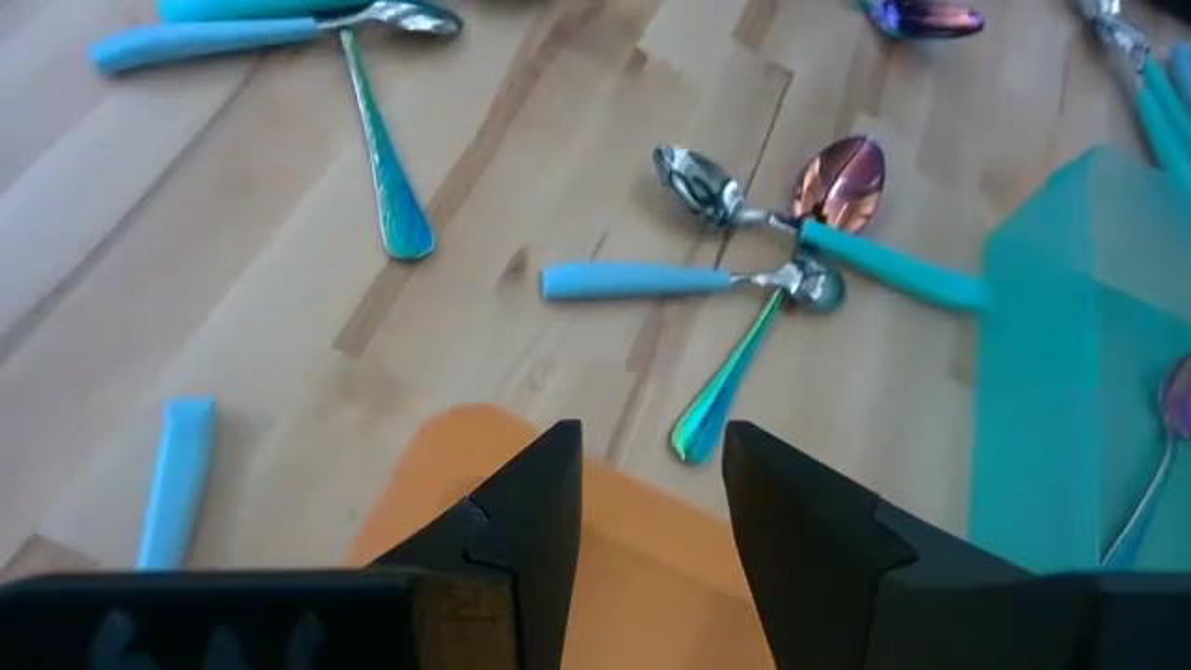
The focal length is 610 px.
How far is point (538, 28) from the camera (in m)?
0.316
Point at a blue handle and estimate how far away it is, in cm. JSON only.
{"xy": [572, 280], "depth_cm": 26.0}
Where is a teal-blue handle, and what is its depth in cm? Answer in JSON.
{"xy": [936, 285], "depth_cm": 30.8}
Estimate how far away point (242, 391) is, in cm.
22.1
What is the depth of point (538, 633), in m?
0.069
